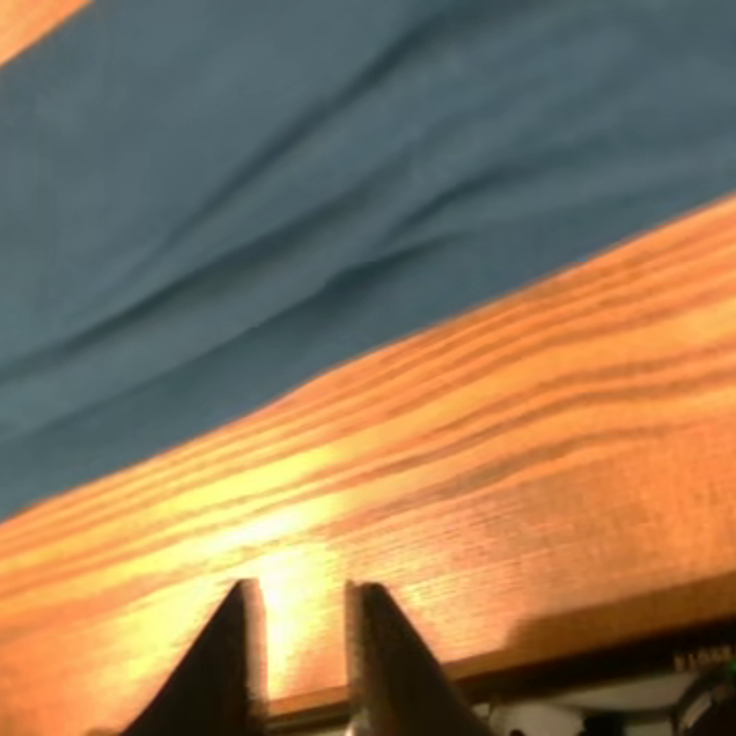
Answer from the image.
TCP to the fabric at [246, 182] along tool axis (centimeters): 20.2
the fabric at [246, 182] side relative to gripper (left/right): left
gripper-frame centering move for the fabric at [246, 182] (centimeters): left 3.1; up 2.8
